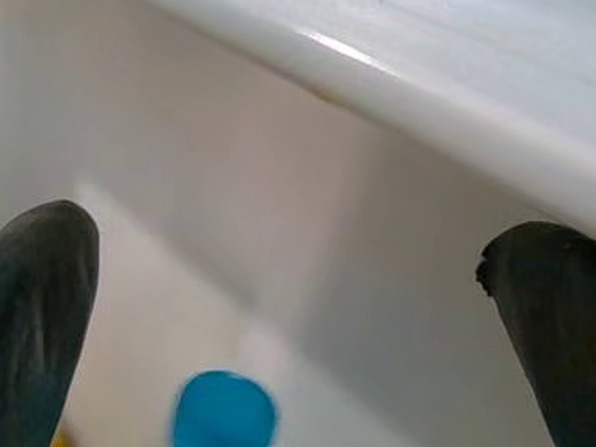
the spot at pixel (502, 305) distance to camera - 0.097m
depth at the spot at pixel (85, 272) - 0.093m
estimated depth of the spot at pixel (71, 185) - 0.265m
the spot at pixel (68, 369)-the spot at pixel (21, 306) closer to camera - The spot at pixel (21, 306)
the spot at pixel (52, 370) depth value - 0.080m
